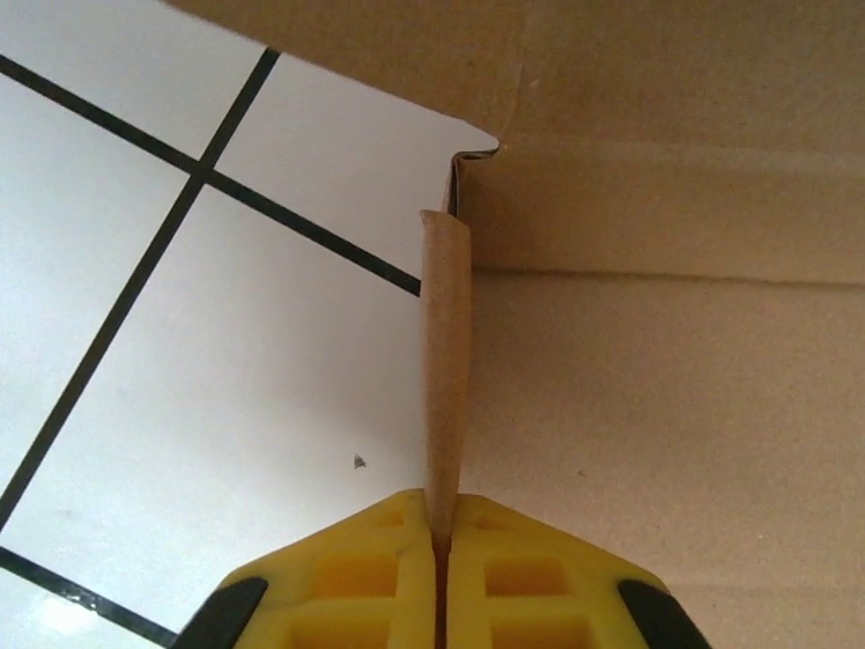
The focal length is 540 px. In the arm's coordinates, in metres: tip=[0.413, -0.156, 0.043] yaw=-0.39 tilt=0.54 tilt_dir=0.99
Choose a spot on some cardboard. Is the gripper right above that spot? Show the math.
Cardboard: pixel (665, 217)
Where the gripper would land: (419, 478)
Offset right in the picture ≈ 0.057 m
Offset up in the picture ≈ 0.062 m
Picture right, in the arm's axes = (cos(yaw), sin(yaw)) = (cos(-0.39), sin(-0.39)) = (0.925, -0.380)
Picture up, in the arm's axes = (-sin(yaw), cos(yaw)) = (0.380, 0.925)
Move = offset right · picture right + offset up · picture up = 0.057 · (0.925, -0.380) + 0.062 · (0.380, 0.925) = (0.076, 0.036) m
Goal = tip + move = (0.413, -0.156) + (0.076, 0.036) = (0.489, -0.120) m
Length of the move = √(0.076² + 0.036²) = 0.084 m
Lined up (within 0.02 m)? 0.084 ≥ 0.02, so no
